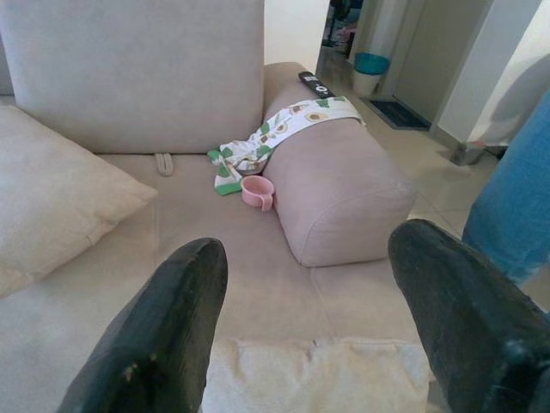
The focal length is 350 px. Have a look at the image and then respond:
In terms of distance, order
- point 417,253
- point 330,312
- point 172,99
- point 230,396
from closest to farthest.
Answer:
point 417,253
point 230,396
point 330,312
point 172,99

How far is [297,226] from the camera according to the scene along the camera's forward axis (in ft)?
2.23

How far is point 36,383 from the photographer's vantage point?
1.550ft

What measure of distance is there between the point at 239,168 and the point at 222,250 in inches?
31.31

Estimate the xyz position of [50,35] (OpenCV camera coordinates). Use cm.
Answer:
(-49.4, -38.3, 75.6)

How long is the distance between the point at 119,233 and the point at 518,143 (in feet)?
2.78

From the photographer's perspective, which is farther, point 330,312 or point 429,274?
point 330,312

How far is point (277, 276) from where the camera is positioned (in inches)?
25.95

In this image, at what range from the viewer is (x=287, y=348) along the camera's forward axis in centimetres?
45.0

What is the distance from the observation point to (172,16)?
2.652 ft

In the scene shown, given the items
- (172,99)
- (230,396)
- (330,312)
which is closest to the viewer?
(230,396)

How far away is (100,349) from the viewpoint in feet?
0.20

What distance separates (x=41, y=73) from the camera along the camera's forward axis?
0.78m

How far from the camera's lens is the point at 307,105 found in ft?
2.84

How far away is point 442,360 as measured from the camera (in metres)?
0.08

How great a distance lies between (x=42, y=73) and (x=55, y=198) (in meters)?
0.41

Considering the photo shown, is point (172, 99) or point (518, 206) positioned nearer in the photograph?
point (518, 206)

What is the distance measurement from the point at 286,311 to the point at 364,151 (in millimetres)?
361

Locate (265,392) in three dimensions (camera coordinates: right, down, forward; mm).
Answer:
(-11, 213, 401)

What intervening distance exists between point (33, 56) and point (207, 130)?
412 millimetres

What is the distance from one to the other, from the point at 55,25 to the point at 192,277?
0.92m

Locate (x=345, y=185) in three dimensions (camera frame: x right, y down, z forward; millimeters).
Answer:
(133, -44, 645)

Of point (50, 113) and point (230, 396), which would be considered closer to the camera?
point (230, 396)
